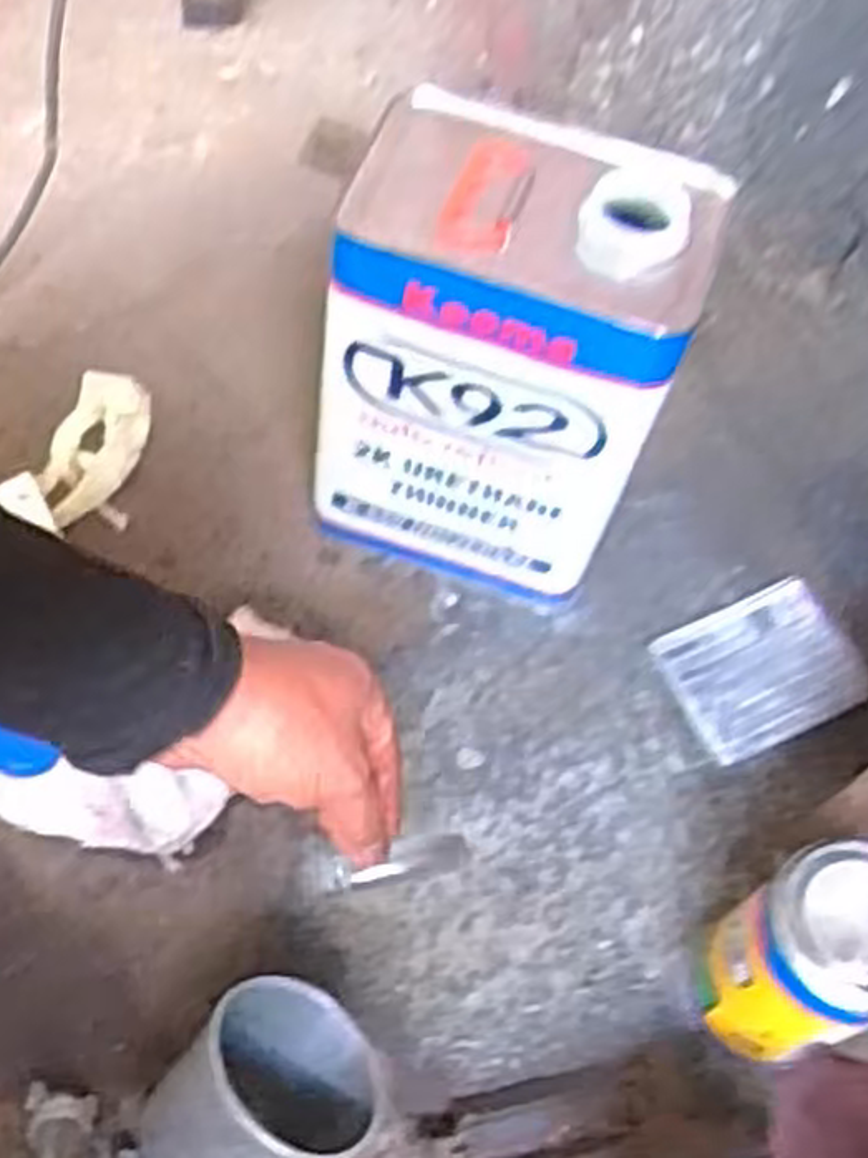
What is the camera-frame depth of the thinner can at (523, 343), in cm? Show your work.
Edges: (559, 124), (431, 569)
Actual span parallel to the image plane ≈ 24.7 cm
Span in the image = sqrt((559 - 431)^2 + (569 - 124)^2) = 463 px
Focal length ≈ 1240 px
Distance = focal length * actual span / span in the image = 1240 * 24.7 / 463 = 66.2 cm
